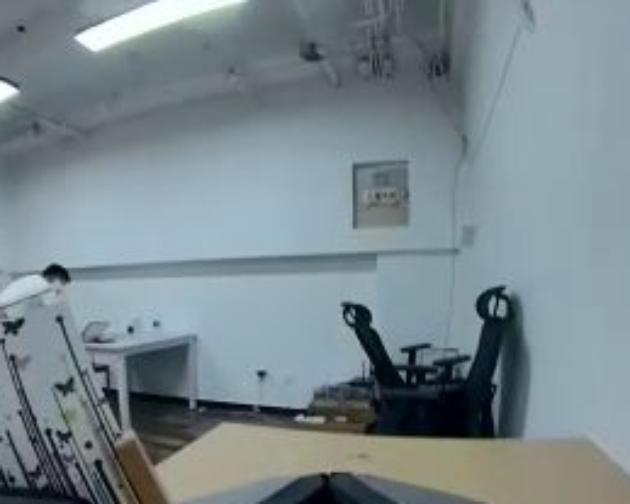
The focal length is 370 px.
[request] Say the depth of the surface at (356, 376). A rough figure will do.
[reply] About 2.8 metres
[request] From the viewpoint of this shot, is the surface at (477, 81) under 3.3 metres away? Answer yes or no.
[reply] Yes
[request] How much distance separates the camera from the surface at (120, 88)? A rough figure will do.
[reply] About 3.1 metres
